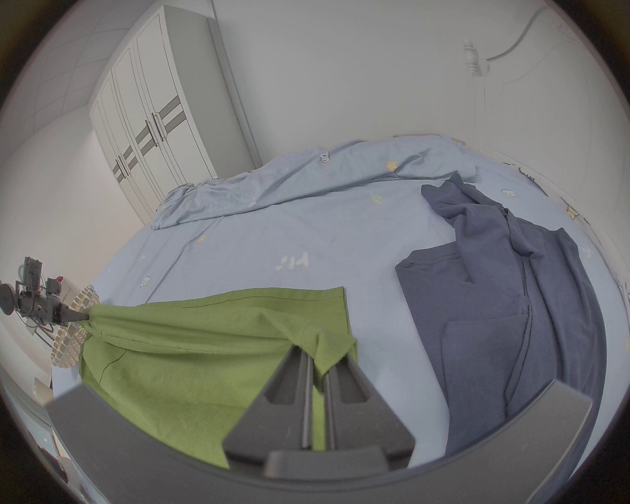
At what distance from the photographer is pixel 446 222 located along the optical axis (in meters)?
0.239

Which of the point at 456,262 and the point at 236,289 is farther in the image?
the point at 236,289

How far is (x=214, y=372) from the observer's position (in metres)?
0.135

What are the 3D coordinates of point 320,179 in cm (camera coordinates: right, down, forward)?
(1.6, -18.9, 42.0)

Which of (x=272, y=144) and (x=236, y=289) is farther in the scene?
(x=272, y=144)

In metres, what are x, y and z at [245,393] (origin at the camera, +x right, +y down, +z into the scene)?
(-0.062, 0.128, 0.120)

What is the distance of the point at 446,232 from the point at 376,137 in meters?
1.233

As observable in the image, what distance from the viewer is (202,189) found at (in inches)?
25.17

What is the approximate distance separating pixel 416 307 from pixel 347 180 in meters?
0.347

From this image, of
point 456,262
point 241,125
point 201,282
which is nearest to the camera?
point 456,262

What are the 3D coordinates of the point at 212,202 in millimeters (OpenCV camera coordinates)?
(-361, -177, 536)

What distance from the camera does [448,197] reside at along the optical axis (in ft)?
0.807

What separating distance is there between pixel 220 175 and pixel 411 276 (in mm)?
1279

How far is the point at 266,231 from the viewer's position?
1.113 feet

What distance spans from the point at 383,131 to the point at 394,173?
100.3 centimetres

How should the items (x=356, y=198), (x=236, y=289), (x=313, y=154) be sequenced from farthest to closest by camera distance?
1. (x=313, y=154)
2. (x=356, y=198)
3. (x=236, y=289)

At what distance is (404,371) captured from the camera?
115mm

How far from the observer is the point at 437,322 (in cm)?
13.3

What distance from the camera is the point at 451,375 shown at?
0.095m

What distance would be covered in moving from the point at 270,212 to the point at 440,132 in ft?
4.726

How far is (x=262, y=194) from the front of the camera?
1.450 ft

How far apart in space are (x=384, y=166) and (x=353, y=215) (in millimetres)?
210

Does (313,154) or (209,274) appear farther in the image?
(313,154)
